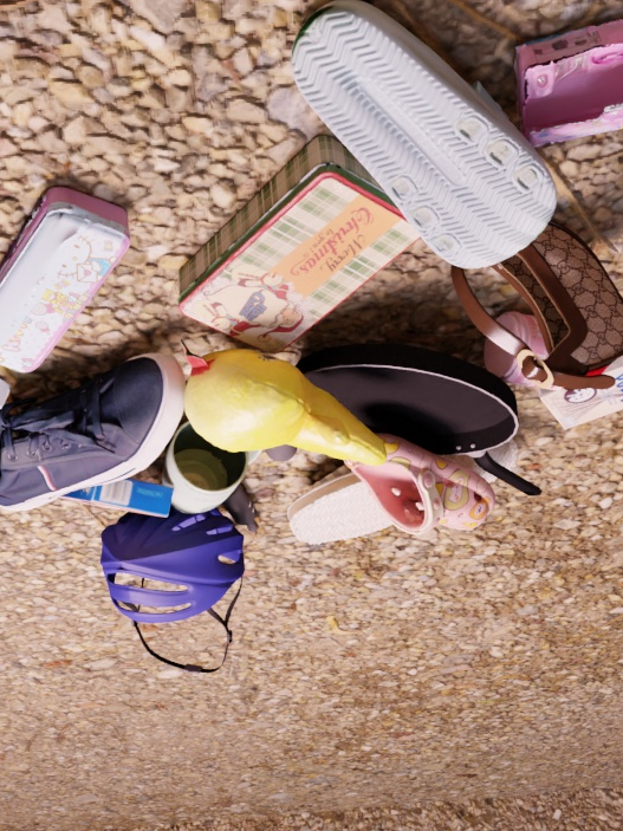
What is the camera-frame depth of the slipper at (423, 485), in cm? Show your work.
Opposite edges: (351, 464), (486, 517)
Physical span across the line of sight: about 15.3 cm
Apparent span = sqrt((486 - 351)^2 + (517 - 464)^2) = 145 px
Focal length: about 1080 px
Distance = focal length * physical span / apparent span = 1080 * 15.3 / 145 = 114.0 cm
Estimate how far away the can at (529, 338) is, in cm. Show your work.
Opposite edges: (516, 311), (516, 386)
Physical span across the line of sight: about 7.1 cm
Apparent span = 386 - 311 = 75 px
Distance = focal length * physical span / apparent span = 1080 * 7.1 / 75 = 102.2 cm
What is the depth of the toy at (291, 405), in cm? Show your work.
Opposite edges: (189, 423), (386, 443)
Physical span across the line of sight: about 17.8 cm
Apparent span = sqrt((386 - 189)^2 + (443 - 423)^2) = 198 px
Distance = focal length * physical span / apparent span = 1080 * 17.8 / 198 = 97.1 cm
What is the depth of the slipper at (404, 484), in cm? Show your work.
Opposite edges: (288, 510), (492, 490)
Physical span across the line of sight: about 23.3 cm
Apparent span = sqrt((492 - 288)^2 + (510 - 490)^2) = 205 px
Distance = focal length * physical span / apparent span = 1080 * 23.3 / 205 = 122.8 cm
